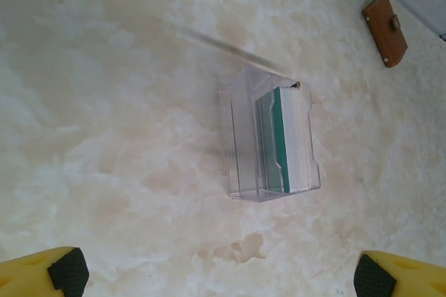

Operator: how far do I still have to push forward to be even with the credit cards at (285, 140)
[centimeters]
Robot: ~14.2 centimetres
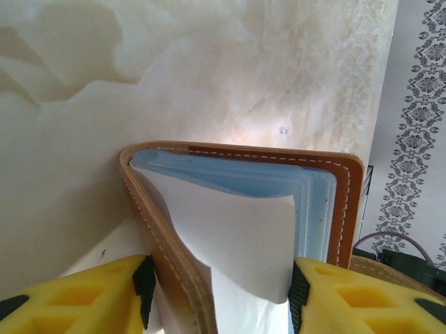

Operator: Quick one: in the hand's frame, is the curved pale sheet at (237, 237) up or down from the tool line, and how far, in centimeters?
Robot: up: 1.6 centimetres
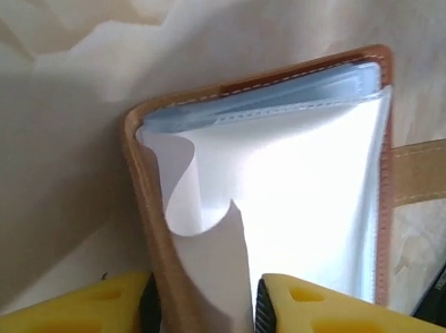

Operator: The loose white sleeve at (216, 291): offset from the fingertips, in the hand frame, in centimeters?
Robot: right: 0.2 centimetres, up: 0.3 centimetres and back: 0.3 centimetres
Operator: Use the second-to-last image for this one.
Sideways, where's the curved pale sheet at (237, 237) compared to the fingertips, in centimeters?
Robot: right: 0.5 centimetres
